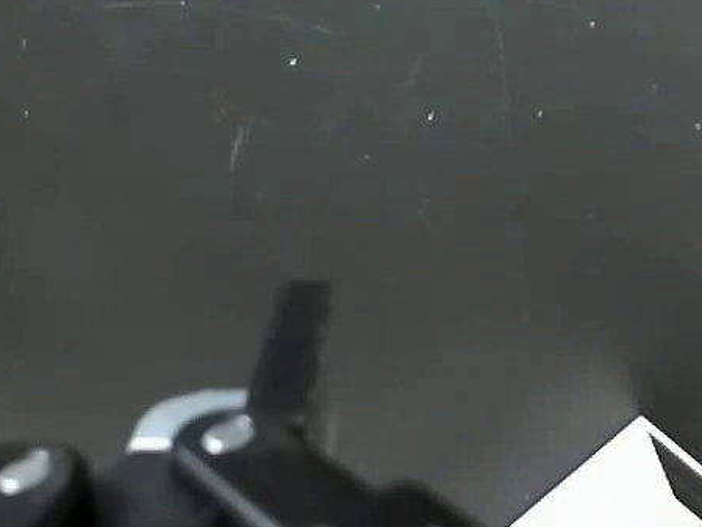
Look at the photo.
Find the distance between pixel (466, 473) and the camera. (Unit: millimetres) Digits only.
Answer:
416
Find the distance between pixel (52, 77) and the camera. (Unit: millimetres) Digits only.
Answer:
347
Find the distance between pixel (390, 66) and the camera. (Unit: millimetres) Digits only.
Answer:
345
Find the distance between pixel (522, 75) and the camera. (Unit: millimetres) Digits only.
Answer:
346
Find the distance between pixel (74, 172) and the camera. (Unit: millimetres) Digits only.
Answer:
361
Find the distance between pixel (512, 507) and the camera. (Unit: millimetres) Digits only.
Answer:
423
